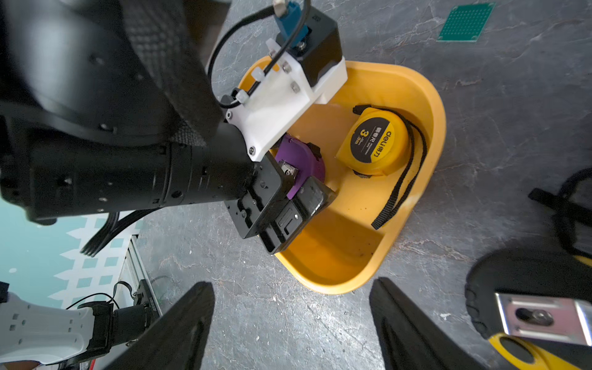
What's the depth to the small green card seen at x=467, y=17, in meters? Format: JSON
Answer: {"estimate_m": 0.178}
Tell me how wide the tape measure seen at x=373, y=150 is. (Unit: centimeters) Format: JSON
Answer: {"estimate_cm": 5.5}
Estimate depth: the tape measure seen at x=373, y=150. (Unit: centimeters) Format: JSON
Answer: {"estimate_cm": 18.1}
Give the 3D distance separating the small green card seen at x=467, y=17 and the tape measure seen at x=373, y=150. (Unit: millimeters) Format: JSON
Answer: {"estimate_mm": 134}
